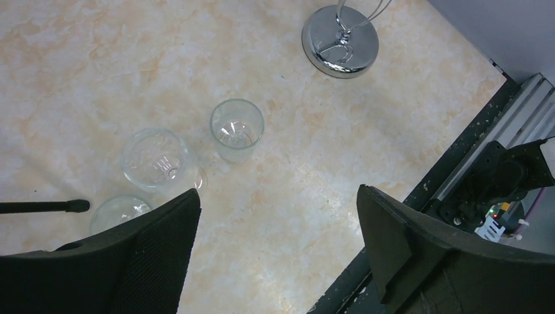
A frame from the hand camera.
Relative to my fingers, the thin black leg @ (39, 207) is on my left.
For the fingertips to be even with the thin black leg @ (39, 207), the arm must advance 9.4 centimeters.
